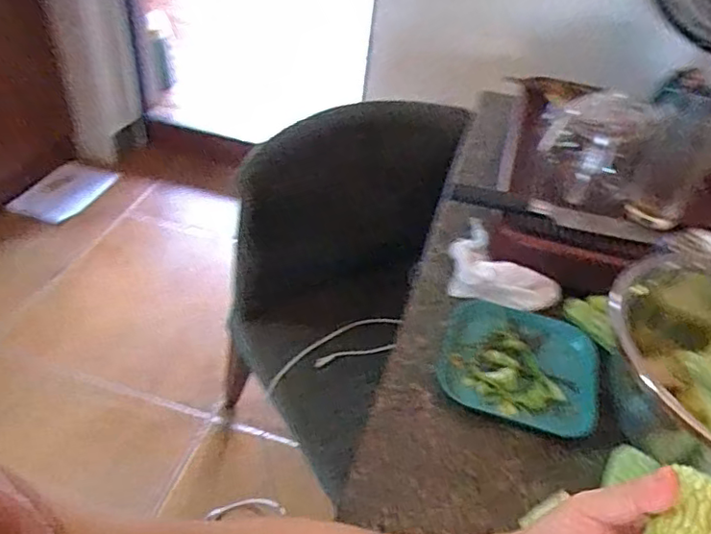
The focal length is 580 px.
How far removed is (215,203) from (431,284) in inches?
48.49

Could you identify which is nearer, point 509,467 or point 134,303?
point 509,467

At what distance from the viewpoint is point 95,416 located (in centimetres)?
128.3

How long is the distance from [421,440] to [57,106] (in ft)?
5.506

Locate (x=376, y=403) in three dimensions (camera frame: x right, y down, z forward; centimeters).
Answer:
(1.9, 12.6, 53.8)

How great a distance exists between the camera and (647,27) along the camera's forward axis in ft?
4.100

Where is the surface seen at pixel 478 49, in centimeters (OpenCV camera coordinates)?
(32.3, -57.0, 152.8)

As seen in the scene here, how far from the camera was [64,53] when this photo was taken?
165.3 cm

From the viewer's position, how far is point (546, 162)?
2.527ft

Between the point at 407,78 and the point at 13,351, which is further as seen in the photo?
the point at 407,78

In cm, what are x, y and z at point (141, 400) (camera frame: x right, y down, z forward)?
(-48.4, 30.1, 132.2)

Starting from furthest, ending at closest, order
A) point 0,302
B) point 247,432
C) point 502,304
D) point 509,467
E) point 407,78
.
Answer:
point 407,78 > point 0,302 > point 247,432 > point 502,304 > point 509,467

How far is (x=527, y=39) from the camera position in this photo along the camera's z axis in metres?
1.450

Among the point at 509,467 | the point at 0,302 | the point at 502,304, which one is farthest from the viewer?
the point at 0,302

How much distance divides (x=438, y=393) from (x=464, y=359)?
49 millimetres

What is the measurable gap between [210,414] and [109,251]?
1.977ft

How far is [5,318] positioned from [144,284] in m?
0.331

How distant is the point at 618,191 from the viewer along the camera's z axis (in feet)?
2.343

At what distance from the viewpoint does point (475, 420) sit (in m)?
0.534

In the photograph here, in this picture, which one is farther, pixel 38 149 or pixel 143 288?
pixel 38 149

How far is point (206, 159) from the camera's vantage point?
6.273 feet

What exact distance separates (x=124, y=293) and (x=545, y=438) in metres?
1.291

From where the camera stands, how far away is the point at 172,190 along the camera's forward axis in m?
1.802
